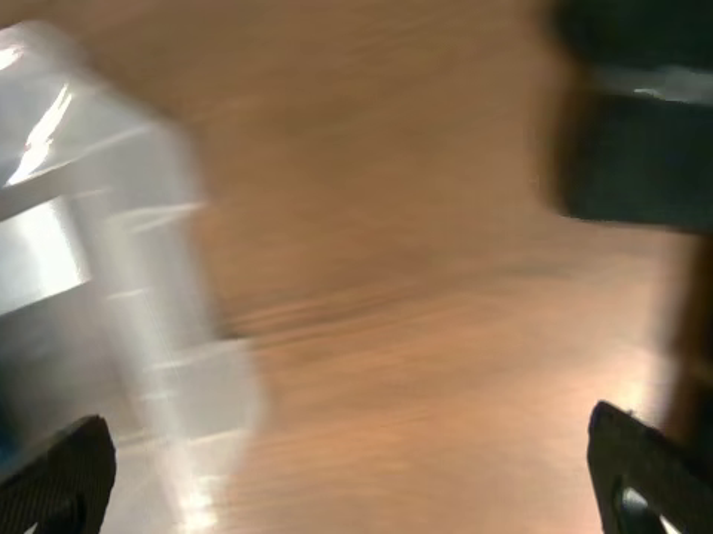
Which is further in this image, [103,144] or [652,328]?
[103,144]

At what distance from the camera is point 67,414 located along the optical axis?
1.272 ft

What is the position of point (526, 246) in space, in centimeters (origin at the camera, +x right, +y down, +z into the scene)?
(11.0, -1.3, 31.9)

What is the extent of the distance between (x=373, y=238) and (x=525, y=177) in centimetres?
10.5

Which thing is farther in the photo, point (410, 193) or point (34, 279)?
point (34, 279)

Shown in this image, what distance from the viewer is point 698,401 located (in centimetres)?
29.5

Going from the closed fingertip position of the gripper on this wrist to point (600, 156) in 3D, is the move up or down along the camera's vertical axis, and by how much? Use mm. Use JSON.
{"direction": "up", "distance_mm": 98}

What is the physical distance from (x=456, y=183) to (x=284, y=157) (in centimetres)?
12.0

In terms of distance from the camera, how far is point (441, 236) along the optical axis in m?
0.33

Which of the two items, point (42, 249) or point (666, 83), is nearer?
point (666, 83)

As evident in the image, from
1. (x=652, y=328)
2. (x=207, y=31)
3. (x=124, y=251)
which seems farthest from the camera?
(x=124, y=251)

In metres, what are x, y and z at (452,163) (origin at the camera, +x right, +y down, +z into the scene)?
(0.062, -0.068, 0.321)

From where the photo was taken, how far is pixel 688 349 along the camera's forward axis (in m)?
0.30

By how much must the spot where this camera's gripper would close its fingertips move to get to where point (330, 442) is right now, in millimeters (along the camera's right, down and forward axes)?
(-14, 95, 260)

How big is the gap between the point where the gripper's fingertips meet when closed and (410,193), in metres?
0.25

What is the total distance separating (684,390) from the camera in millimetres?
304

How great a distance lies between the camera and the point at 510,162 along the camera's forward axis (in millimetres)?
315

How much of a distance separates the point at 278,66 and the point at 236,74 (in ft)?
0.10

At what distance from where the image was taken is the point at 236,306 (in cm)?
35.5

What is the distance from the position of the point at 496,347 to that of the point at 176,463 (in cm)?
26.4

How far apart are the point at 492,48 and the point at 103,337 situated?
35.5cm

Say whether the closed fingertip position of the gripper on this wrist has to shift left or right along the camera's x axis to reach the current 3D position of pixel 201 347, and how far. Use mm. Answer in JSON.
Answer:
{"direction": "left", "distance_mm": 113}

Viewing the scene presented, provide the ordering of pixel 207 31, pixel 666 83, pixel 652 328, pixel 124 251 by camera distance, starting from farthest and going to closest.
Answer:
pixel 124 251
pixel 207 31
pixel 652 328
pixel 666 83

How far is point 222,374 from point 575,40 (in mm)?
322

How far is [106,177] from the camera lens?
1.176 feet

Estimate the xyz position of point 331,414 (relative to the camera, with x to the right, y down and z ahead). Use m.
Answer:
(-0.018, 0.108, 0.352)

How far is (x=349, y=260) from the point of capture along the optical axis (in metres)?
0.34
